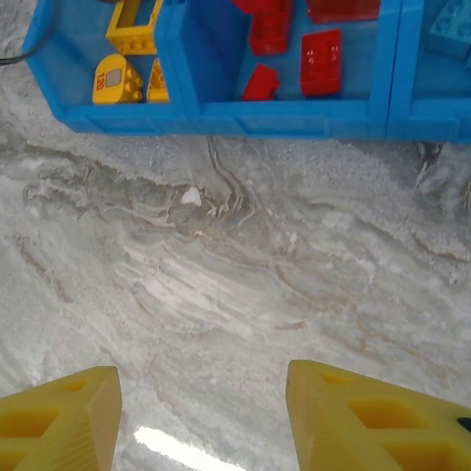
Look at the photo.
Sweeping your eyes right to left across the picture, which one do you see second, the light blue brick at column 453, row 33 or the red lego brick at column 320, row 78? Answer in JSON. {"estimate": "the red lego brick"}
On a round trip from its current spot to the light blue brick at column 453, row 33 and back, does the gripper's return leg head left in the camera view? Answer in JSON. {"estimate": "yes"}
